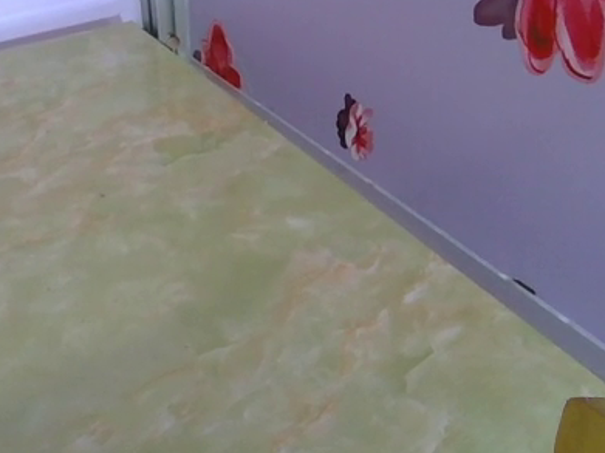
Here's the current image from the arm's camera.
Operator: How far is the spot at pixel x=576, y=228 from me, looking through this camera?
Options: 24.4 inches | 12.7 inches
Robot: 12.7 inches
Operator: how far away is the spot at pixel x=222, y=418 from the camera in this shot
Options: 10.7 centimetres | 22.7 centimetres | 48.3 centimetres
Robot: 22.7 centimetres
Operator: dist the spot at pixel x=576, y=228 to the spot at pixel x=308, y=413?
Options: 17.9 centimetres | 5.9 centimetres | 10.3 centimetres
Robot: 17.9 centimetres
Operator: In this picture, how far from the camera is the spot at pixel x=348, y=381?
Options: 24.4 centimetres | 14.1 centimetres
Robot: 24.4 centimetres
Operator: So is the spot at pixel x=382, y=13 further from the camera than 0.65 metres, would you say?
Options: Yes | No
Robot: No
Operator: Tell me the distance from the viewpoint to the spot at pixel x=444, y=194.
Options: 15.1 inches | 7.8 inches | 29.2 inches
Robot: 15.1 inches
